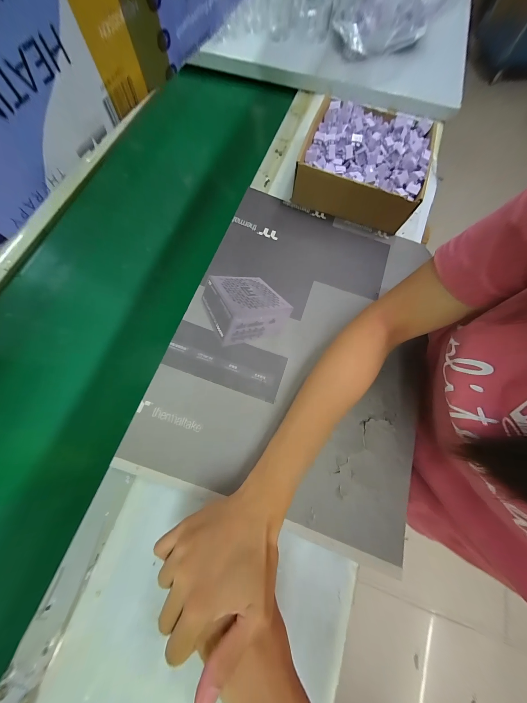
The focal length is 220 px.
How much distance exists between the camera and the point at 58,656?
24.1cm

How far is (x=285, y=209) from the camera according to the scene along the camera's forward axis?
411 mm

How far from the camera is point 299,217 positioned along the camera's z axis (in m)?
0.41

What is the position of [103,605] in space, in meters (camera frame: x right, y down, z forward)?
(-0.180, 0.284, 0.251)

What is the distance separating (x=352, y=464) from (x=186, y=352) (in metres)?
0.27

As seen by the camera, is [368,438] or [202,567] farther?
[368,438]

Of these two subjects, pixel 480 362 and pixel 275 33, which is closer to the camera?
pixel 480 362

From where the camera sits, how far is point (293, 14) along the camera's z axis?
1.912 ft

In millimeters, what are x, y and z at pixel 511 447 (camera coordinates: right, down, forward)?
(188, 72, 170)

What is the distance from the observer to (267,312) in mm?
354

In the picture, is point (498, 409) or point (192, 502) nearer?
point (498, 409)

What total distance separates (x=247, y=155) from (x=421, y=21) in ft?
1.50

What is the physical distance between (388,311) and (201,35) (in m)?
0.28

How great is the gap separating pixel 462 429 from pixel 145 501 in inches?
13.89

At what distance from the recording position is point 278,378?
327mm

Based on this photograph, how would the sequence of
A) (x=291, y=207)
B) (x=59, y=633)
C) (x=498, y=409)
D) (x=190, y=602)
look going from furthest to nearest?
(x=291, y=207)
(x=59, y=633)
(x=498, y=409)
(x=190, y=602)

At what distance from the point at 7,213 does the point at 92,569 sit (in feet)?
1.20

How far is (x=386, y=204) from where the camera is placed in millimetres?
364

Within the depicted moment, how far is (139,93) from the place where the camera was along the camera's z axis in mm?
149

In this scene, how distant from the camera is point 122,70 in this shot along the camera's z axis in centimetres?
13.5

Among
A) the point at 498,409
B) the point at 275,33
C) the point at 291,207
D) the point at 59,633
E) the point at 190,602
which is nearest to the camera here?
the point at 190,602

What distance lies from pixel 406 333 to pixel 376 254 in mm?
230

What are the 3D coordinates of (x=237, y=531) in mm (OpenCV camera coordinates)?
(-23, 158, 197)
